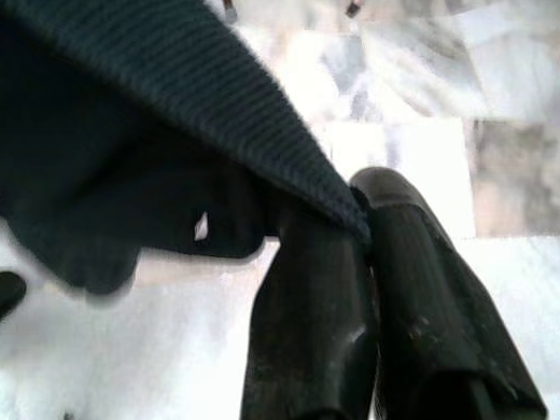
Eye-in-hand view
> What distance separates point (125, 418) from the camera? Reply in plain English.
Point (125, 418) is at a depth of 65.1 cm.
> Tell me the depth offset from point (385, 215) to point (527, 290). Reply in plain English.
The front-to-back separation from point (385, 215) back to point (527, 290) is 82.4 cm.
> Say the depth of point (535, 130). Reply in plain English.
The camera is separated from point (535, 130) by 106.2 cm.
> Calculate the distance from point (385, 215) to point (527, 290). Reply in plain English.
The distance of point (385, 215) from point (527, 290) is about 97.3 cm.
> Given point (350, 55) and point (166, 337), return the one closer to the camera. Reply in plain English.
Of point (166, 337) and point (350, 55), the one nearer the lens is point (166, 337).
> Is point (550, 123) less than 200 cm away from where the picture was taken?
yes
